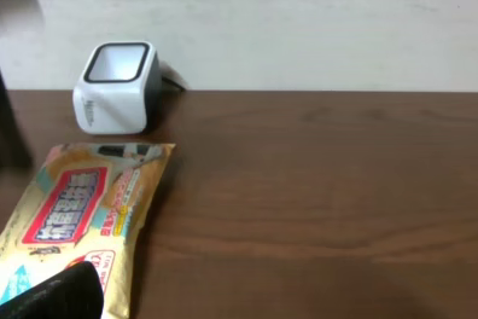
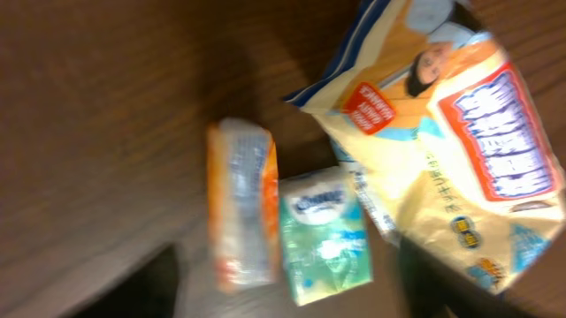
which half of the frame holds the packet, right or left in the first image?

left

